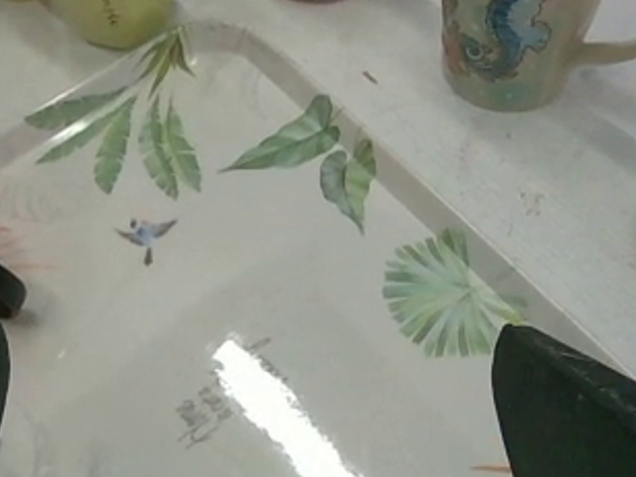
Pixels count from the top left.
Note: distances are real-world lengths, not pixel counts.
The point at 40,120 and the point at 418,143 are 22.4 cm apart.
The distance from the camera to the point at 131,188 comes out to 45.6 cm.
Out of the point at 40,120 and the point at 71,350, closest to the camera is the point at 71,350.
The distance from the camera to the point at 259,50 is 50.2 cm.
